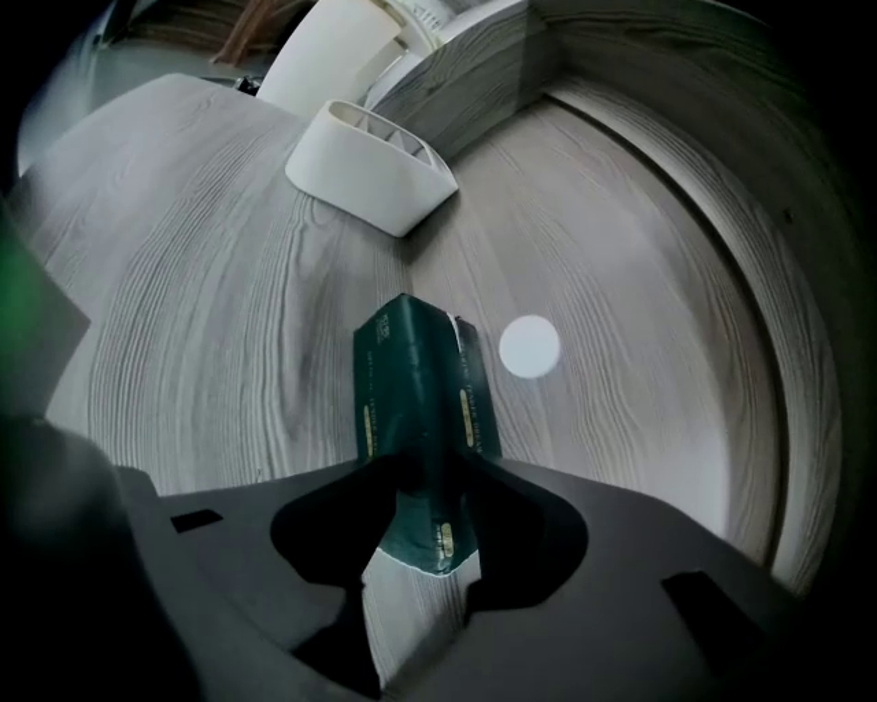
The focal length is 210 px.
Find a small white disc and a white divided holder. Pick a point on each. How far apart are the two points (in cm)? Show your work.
Small white disc: at (530, 346), depth: about 14.8 cm
White divided holder: at (373, 165), depth: about 16.0 cm
Gap across the image: about 22.5 cm
Depth gap = 16.0 - 14.8 = 1.2 cm
Total distance = sqrt(gap across the image^2 + depth gap^2) = sqrt(22.5^2 + 1.2^2) = 22.5 cm
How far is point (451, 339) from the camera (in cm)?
12.9
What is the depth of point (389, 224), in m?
0.232
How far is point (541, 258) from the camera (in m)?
0.148
